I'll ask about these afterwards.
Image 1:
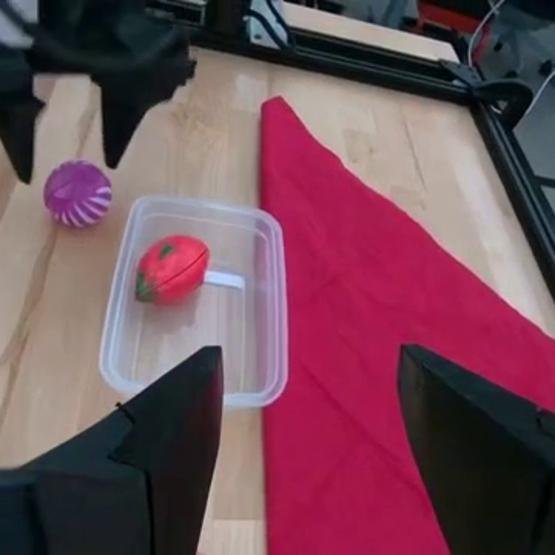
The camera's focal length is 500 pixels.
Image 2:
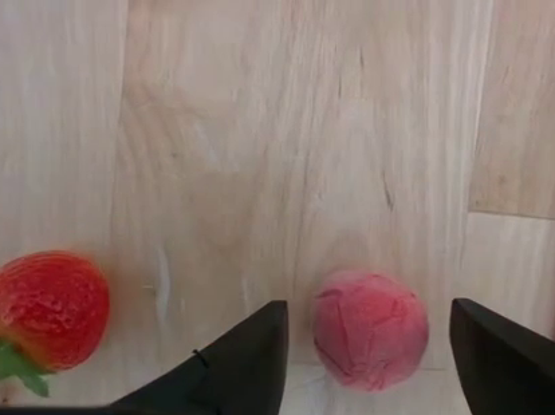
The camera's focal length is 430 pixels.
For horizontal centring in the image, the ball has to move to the left.
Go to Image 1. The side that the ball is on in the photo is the left.
